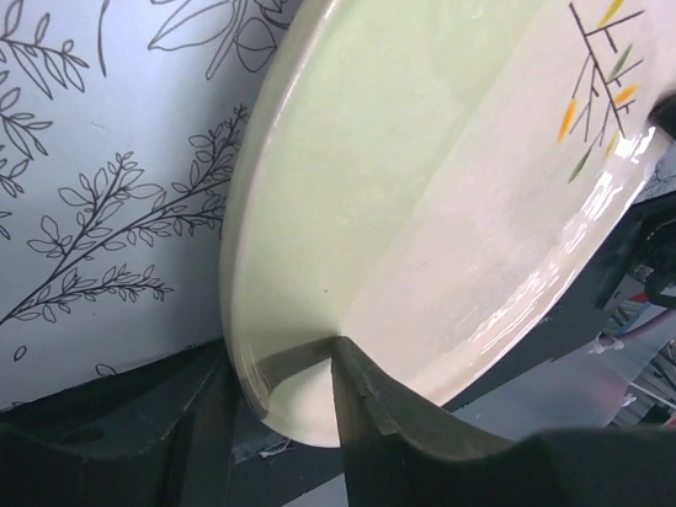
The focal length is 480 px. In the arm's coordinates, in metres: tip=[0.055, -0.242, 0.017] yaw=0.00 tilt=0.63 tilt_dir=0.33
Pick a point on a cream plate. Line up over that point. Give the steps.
Cream plate: pixel (450, 145)
Where the gripper would land: (283, 347)
Error right in the picture ≈ 0.050 m
Error up in the picture ≈ 0.055 m
Picture right, in the arm's axes = (cos(yaw), sin(yaw)) = (cos(0.00), sin(0.00)) = (1.000, 0.000)
Picture up, in the arm's axes = (-sin(yaw), cos(yaw)) = (0.000, 1.000)
Move = error right × picture right + error up × picture up = 0.050 × (1.000, 0.000) + 0.055 × (0.000, 1.000) = (0.050, 0.055) m
New position = tip + move = (0.055, -0.242) + (0.050, 0.055) = (0.105, -0.187) m
Length of the move = √(0.050² + 0.055²) = 0.074 m
Lined up to begin with (within 0.02 m)? 0.074 ≥ 0.02, so no
